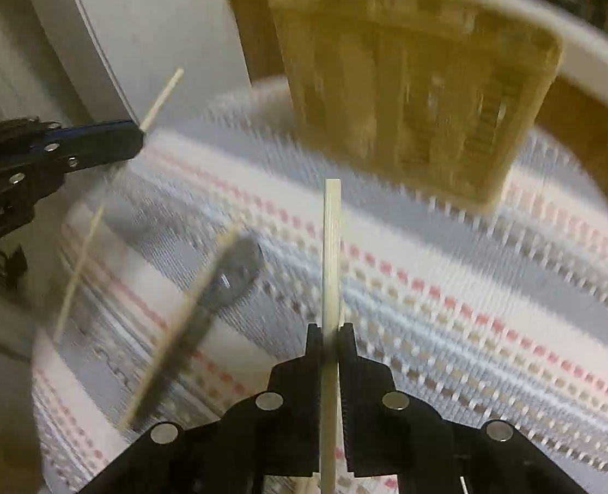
The distance from the camera to pixel (70, 257) minus the distance to pixel (378, 286) comes out to 6 centimetres.
The picture puts pixel (206, 226) at a depth of 27 centimetres.
The camera is separated from pixel (415, 145) by 22 centimetres.
Measured in 3D, the distance from pixel (519, 95) to pixel (248, 367) is 23 centimetres.
Measured in 3D, the distance from pixel (242, 170) to pixel (415, 145) is 15 centimetres.
The distance from the camera to pixel (248, 367) is 21 centimetres.
